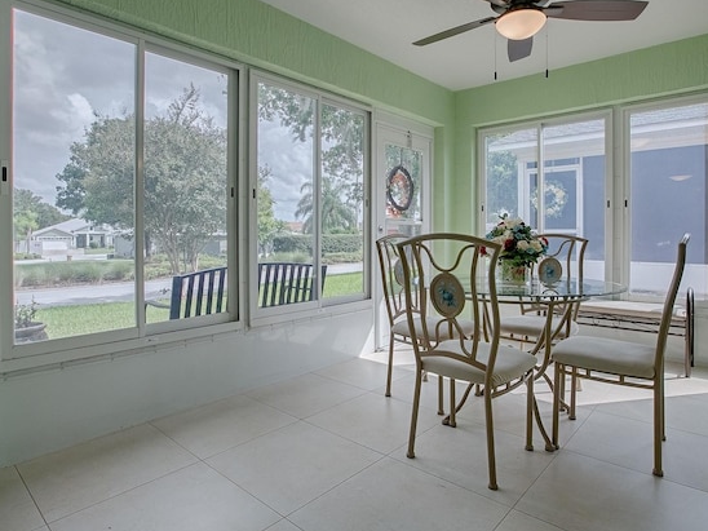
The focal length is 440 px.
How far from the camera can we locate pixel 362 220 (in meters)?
3.97

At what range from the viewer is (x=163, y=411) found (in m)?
2.61

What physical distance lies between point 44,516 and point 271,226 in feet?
6.60

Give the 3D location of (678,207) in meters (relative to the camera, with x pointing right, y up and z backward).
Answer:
(2.76, 0.50, -3.64)

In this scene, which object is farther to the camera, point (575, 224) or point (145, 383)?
point (575, 224)

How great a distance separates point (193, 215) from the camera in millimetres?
2751

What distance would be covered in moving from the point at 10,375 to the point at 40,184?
0.92 m

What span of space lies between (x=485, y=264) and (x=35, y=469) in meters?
3.87

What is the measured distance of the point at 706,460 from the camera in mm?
2037

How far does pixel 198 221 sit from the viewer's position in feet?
9.11

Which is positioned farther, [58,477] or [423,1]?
[423,1]

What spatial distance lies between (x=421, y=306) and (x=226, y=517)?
1.17 metres

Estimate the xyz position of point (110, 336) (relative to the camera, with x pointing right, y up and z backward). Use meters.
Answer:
(-1.31, -0.38, -2.40)

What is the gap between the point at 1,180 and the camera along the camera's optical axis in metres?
2.01

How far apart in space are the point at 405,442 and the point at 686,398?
1.96 metres

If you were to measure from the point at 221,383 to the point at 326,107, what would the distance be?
226cm

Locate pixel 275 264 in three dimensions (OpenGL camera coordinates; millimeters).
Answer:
(-578, 13, -3247)

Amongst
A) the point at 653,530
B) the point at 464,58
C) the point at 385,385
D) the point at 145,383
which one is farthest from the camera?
the point at 464,58

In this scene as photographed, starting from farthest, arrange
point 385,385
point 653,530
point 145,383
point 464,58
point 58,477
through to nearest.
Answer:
point 464,58 > point 385,385 > point 145,383 > point 58,477 > point 653,530

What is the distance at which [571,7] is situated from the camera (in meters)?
2.18

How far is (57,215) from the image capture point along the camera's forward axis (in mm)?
2231

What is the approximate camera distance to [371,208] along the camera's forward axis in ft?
13.1

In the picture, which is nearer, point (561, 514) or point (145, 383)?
point (561, 514)
